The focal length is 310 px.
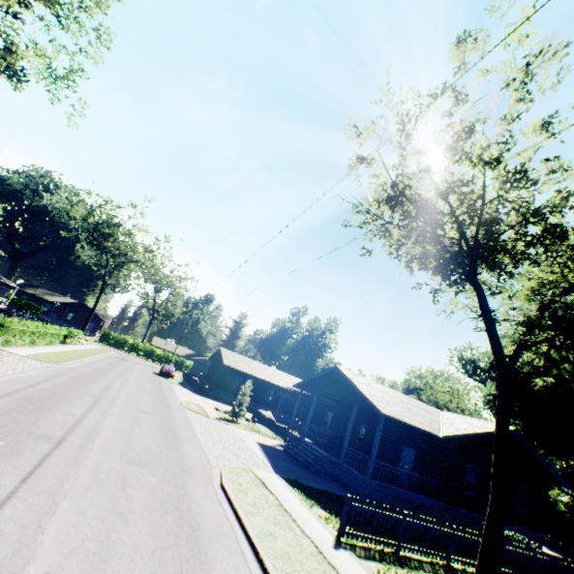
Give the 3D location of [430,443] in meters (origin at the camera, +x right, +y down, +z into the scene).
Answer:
(8.92, 9.84, 19.37)

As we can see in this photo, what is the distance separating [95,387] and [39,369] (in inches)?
123

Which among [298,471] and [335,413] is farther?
[335,413]

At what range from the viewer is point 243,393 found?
26888 mm

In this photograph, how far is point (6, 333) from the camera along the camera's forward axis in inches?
750

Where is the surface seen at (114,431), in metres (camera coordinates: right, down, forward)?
(-6.71, 5.63, 11.71)

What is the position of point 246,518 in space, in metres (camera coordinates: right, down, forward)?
(-1.14, 6.46, 8.43)

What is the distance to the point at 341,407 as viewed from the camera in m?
28.5

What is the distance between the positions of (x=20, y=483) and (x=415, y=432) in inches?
824

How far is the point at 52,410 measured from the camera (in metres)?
11.3

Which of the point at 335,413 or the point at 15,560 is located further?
the point at 335,413

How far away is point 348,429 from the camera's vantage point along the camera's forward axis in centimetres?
1888

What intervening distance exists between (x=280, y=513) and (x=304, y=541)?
59.1 inches

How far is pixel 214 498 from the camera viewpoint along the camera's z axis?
30.1 ft

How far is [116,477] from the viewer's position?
26.5 feet

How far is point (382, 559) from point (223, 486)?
5.48 meters

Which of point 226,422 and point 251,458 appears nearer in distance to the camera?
point 251,458

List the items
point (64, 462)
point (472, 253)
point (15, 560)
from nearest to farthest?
point (15, 560) → point (64, 462) → point (472, 253)

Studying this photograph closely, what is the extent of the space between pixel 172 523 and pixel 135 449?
4.57 metres

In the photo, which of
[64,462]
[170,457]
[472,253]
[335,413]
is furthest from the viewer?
[335,413]

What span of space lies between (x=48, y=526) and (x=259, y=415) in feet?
92.0

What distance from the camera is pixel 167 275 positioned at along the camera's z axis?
7858 cm

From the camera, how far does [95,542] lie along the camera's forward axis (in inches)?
211
